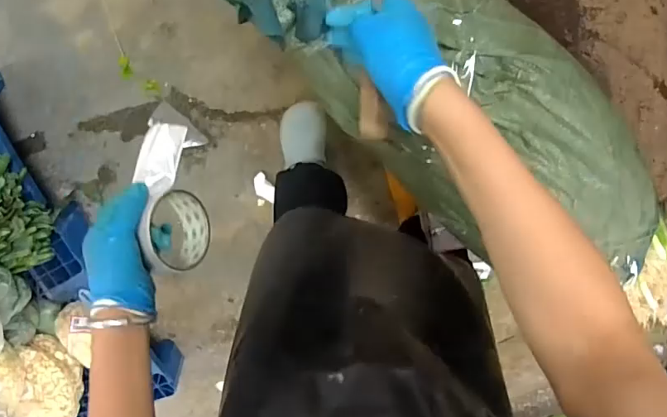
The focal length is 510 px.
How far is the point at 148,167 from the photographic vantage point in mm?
482

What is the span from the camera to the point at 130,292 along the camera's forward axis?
413mm

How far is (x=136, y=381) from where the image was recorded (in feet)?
1.30

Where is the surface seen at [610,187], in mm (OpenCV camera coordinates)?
(307, -33, 508)

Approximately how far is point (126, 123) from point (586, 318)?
117.2 centimetres

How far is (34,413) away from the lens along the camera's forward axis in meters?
1.18

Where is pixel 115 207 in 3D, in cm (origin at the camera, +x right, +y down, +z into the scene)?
(-21.0, -0.6, 46.3)

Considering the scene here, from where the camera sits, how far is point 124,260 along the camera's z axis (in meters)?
0.42

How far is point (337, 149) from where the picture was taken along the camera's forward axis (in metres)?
1.21

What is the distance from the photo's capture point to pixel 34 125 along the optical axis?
117.1cm

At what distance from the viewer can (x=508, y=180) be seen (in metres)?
0.34

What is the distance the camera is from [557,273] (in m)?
0.31

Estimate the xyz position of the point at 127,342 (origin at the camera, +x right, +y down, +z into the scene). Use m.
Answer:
(-0.180, 0.112, 0.406)
